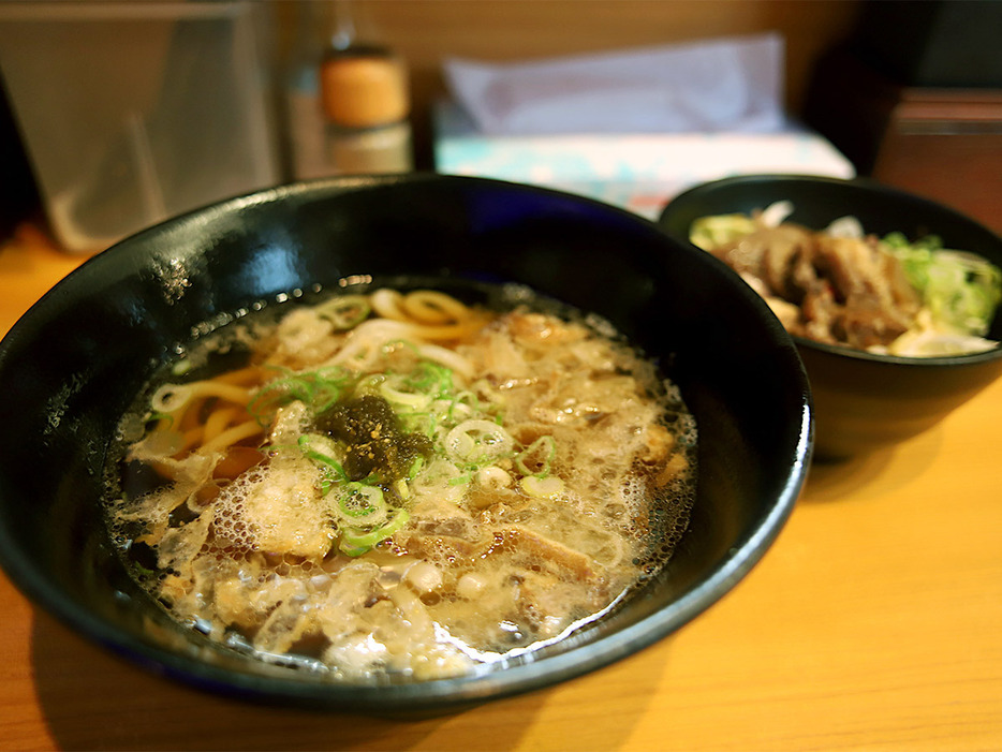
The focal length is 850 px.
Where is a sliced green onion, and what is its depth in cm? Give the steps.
Location: (370, 536)
Endpoints: (339, 549), (410, 516)
Span in the image = sqrt((410 - 339)**2 + (549 - 516)**2) = 78 px
True span ~ 1.9 cm
Distance = focal length * true span / span in the image = 850 * 1.9 / 78 = 20.7 cm
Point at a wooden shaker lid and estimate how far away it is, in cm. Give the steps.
Location: (364, 88)
Endpoints: (320, 79), (409, 97)
Span in the image = sqrt((409 - 320)**2 + (97 - 79)**2) = 91 px
True span ~ 4.1 cm
Distance = focal length * true span / span in the image = 850 * 4.1 / 91 = 38.3 cm
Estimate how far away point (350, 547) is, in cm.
20.8
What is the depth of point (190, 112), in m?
0.389
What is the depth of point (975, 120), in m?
0.425
